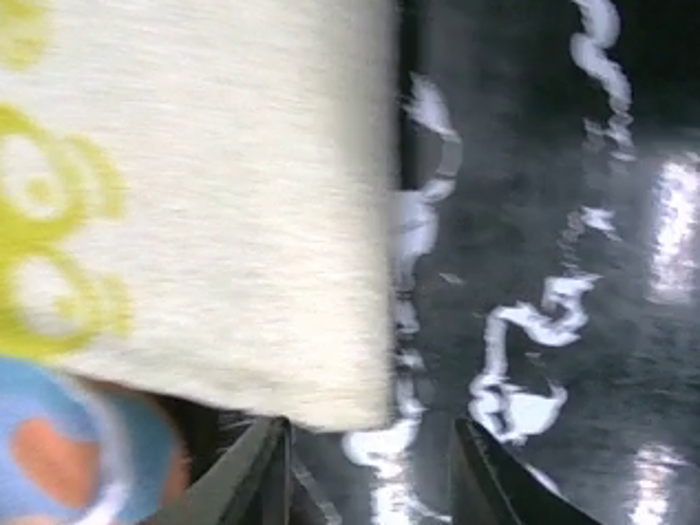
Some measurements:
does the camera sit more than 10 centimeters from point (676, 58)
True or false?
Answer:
True
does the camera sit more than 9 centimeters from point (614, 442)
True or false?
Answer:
True
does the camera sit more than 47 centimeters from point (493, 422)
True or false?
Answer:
False
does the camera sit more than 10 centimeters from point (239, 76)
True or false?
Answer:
True
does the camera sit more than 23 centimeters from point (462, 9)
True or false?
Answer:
False
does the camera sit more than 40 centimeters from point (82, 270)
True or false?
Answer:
False
